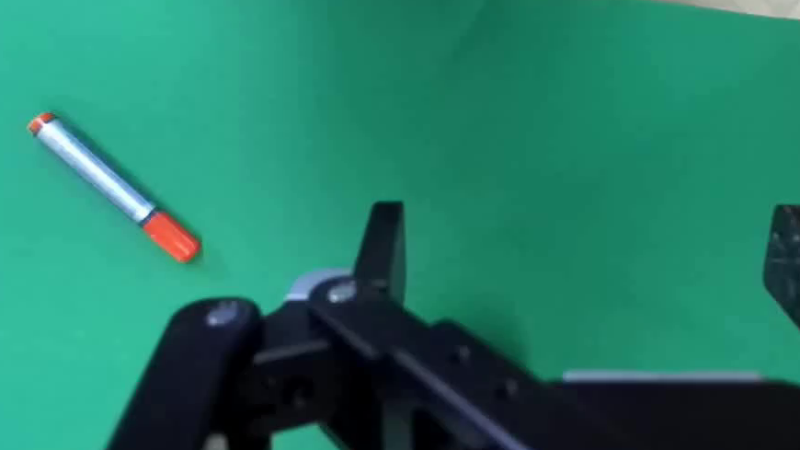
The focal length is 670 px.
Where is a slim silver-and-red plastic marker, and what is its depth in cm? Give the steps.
Location: (108, 180)
Edge pixels: (34, 117), (195, 256)
Apparent size = √((195 − 34)² + (256 − 117)²) = 213 px
Physical size ≈ 13.2 cm
Depth = focal length × physical size ÷ apparent size = 670 × 13.2 ÷ 213 = 41.5 cm
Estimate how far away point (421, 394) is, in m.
0.088
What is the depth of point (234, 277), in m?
0.467
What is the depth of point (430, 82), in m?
0.500
